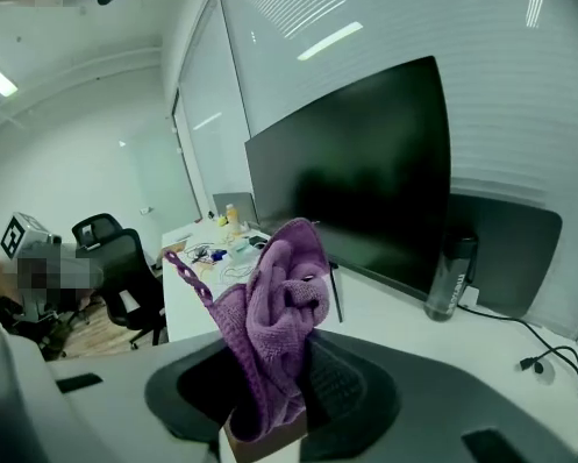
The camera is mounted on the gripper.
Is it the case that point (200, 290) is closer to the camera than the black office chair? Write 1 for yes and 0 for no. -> 1
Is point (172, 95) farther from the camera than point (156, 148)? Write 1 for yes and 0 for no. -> 0
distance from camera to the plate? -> Not visible
